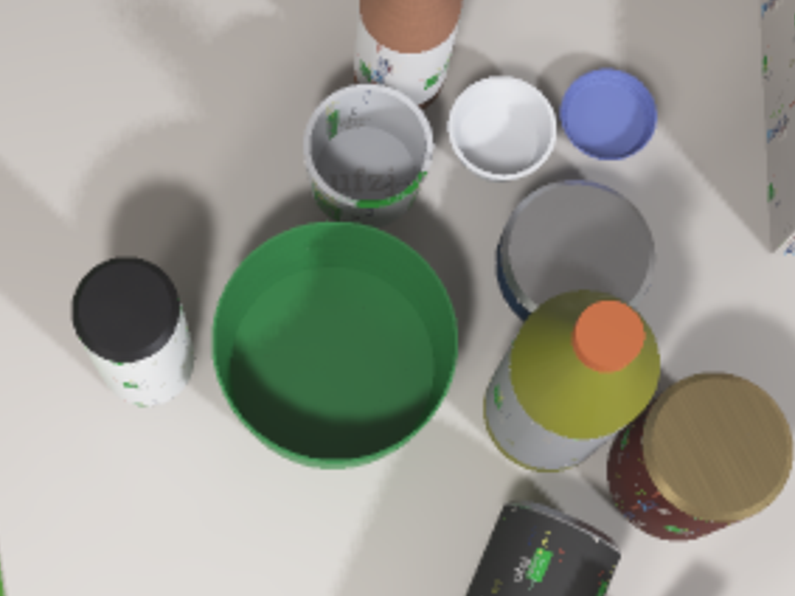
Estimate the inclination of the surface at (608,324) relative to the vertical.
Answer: 90°
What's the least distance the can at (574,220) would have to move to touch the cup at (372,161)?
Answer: 0.05 m
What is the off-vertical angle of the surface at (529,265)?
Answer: 89°
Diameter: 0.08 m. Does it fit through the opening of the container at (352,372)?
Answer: yes
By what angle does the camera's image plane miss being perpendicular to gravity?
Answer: 14°
